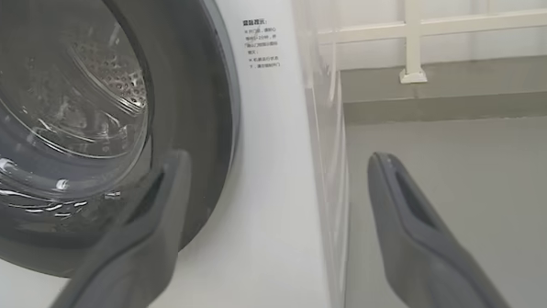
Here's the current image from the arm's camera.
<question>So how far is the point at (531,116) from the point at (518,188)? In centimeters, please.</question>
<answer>34.1</answer>
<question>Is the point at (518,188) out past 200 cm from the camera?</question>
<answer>No.</answer>
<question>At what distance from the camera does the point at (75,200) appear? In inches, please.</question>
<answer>21.4</answer>
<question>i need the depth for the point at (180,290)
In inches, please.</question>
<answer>23.0</answer>
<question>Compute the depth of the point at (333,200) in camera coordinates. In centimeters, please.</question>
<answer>59.4</answer>
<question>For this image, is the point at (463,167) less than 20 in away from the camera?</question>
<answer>No.</answer>
